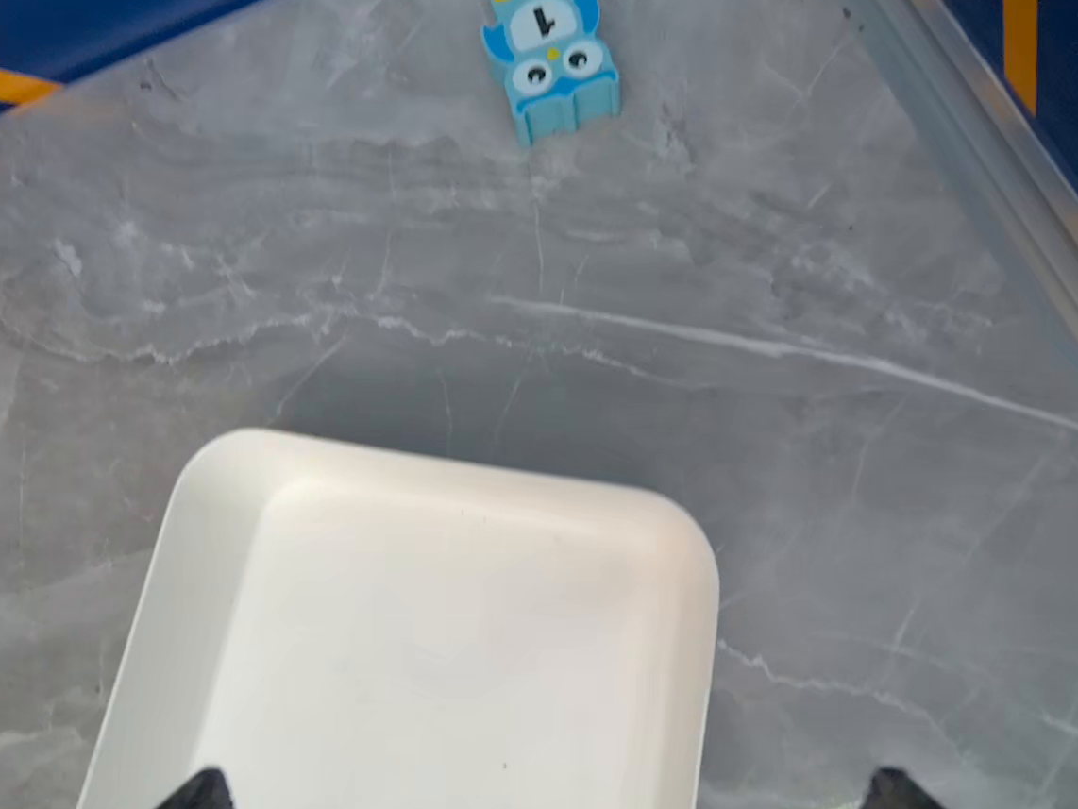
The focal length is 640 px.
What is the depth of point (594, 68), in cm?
27.2
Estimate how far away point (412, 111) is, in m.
0.303
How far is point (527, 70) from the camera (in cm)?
27.7
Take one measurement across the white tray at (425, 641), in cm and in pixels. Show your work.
True size ≈ 19.6 cm
Edge pixels: (108, 711), (696, 778)
Size in the image = √((696 - 108)² + (778 - 711)²) = 592 px
